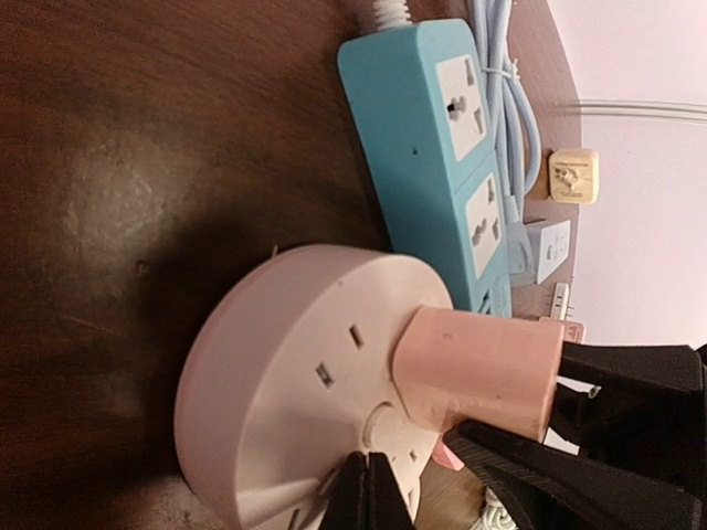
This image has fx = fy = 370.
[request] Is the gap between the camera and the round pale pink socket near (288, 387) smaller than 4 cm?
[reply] no
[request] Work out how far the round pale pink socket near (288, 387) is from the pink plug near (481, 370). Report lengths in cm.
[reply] 5 cm
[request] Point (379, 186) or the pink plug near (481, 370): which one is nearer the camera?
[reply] the pink plug near (481, 370)
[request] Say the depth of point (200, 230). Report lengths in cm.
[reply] 8 cm
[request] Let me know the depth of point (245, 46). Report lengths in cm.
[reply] 8 cm
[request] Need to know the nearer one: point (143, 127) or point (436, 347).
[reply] point (143, 127)
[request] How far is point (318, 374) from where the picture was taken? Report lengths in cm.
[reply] 8 cm
